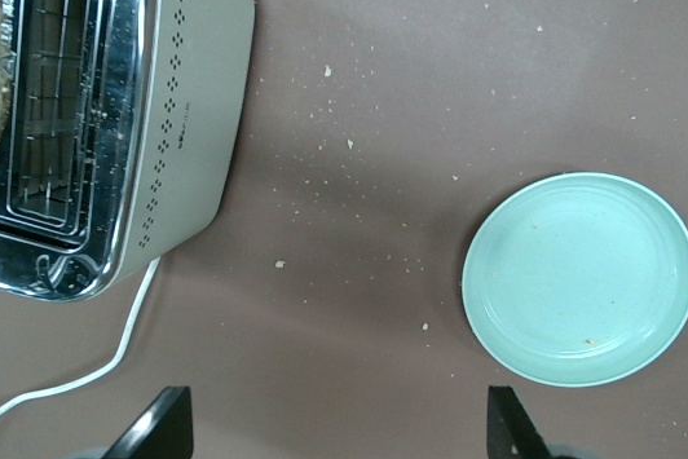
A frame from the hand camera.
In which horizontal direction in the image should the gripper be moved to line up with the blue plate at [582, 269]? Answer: Right
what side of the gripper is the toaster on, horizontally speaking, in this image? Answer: Left
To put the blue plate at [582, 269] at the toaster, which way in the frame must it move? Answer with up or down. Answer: Up
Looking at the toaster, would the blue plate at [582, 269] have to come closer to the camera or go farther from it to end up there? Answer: Closer
